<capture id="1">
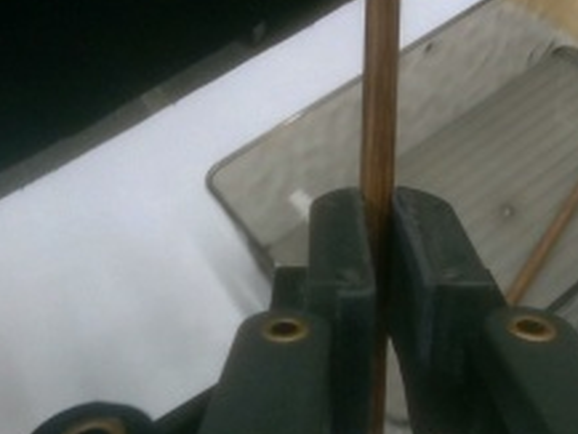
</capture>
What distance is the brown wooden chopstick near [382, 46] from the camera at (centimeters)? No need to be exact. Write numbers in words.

Eight centimetres.

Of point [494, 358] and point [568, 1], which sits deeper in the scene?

Point [568, 1].

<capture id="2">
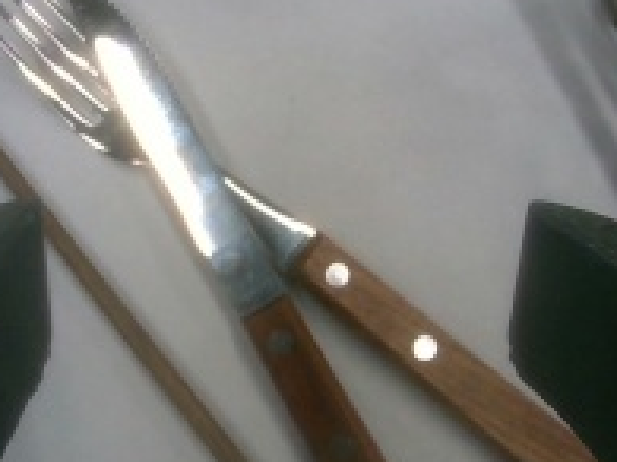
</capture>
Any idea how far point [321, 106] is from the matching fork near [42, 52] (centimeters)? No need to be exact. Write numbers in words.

Eight centimetres.

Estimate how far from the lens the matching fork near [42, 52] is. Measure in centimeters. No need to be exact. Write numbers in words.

Nineteen centimetres.

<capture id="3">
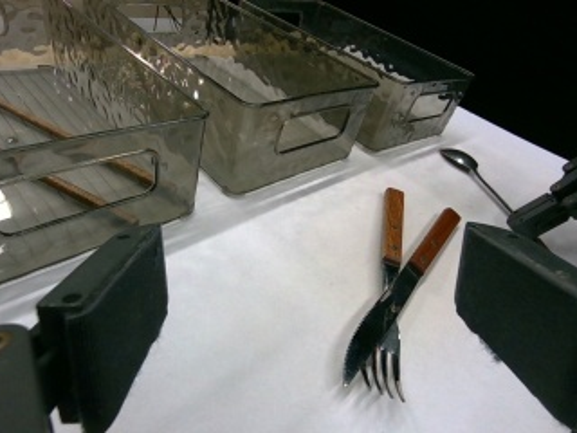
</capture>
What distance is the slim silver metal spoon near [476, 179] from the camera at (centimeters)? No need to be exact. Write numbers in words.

Forty-two centimetres.

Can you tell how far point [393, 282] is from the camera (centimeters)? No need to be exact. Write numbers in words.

Twenty-five centimetres.

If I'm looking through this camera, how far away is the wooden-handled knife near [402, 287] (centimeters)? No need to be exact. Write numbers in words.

Twenty-five centimetres.

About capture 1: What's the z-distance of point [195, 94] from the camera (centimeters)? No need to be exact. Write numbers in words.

Forty-four centimetres.

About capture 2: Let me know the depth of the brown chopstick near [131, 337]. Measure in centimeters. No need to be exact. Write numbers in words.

Seventeen centimetres.

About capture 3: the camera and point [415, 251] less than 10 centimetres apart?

No.

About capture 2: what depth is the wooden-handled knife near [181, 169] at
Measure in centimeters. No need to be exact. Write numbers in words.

Eighteen centimetres.

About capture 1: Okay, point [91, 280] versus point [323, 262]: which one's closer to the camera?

Point [323, 262].

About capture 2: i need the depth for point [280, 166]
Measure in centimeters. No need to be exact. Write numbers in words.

Nineteen centimetres.

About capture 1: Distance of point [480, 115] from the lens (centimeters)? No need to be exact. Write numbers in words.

Thirty-six centimetres.

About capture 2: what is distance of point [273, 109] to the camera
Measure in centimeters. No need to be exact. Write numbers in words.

Nineteen centimetres.

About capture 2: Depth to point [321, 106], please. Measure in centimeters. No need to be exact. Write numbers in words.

Twenty centimetres.

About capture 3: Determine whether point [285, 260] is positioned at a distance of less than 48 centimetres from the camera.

Yes.

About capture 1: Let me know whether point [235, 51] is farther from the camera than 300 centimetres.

No.

